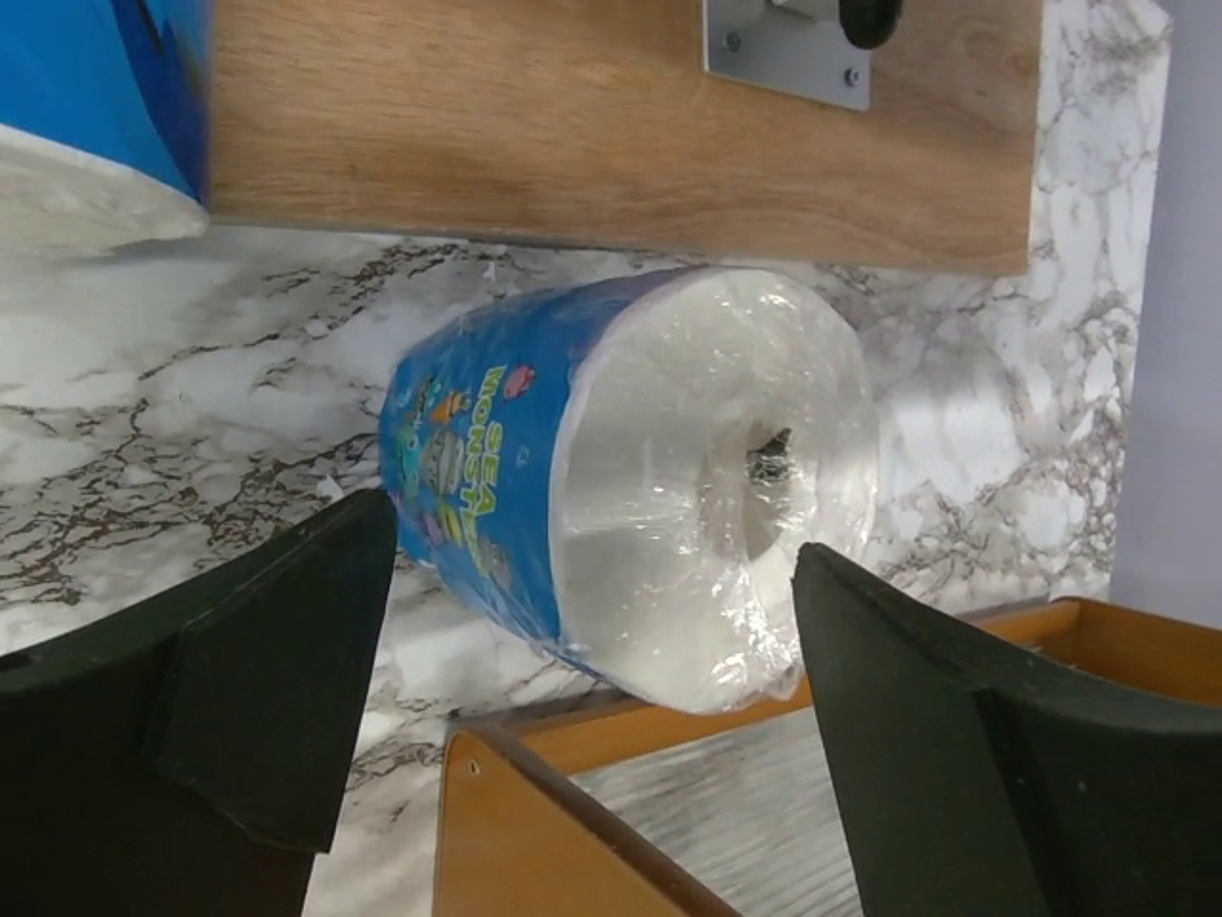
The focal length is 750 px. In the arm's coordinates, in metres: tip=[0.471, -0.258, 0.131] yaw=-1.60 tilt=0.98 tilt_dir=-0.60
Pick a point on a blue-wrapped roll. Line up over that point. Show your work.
Blue-wrapped roll: pixel (631, 505)
Where the gripper would land: (550, 551)
Gap right in the image ≈ 0.016 m
Gap up in the image ≈ 0.009 m
Image right, in the arm's axes = (cos(yaw), sin(yaw)) = (cos(-1.60), sin(-1.60)) = (-0.029, -1.000)
Image up, in the arm's axes = (-sin(yaw), cos(yaw)) = (1.000, -0.029)
Move = gap right × image right + gap up × image up = 0.016 × (-0.029, -1.000) + 0.009 × (1.000, -0.029) = (0.009, -0.016) m
Goal = tip + move = (0.471, -0.258) + (0.009, -0.016) = (0.480, -0.274) m
Length of the move = √(0.009² + (-0.016)²) = 0.018 m
Lined up already (within 0.02 m)? 0.018 < 0.02, so yes
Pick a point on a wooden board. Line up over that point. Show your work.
Wooden board: pixel (575, 134)
Where the gripper would land: (550, 551)
Gap right in the image ≈ 0.062 m
Gap up in the image ≈ 0.117 m
Image right, in the arm's axes = (cos(yaw), sin(yaw)) = (cos(-1.60), sin(-1.60)) = (-0.029, -1.000)
Image up, in the arm's axes = (-sin(yaw), cos(yaw)) = (1.000, -0.029)
Move = gap right × image right + gap up × image up = 0.062 × (-0.029, -1.000) + 0.117 × (1.000, -0.029) = (0.115, -0.065) m
Goal = tip + move = (0.471, -0.258) + (0.115, -0.065) = (0.586, -0.323) m
Length of the move = √(0.115² + (-0.065)²) = 0.132 m
Lined up already (within 0.02 m)? 0.132 ≥ 0.02, so no
